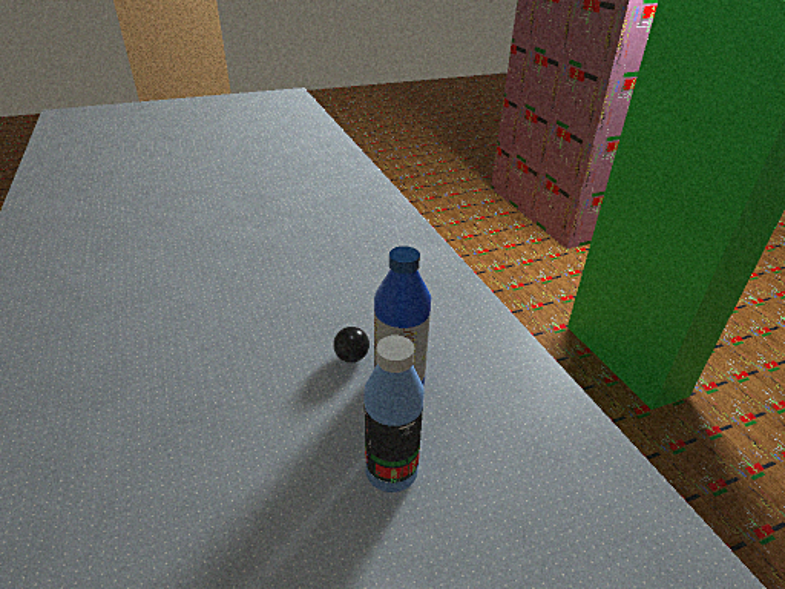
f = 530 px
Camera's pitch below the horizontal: 36°
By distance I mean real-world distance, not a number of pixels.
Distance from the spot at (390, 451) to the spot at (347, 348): 172 millimeters
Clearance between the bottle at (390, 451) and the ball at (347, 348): 116 millimeters
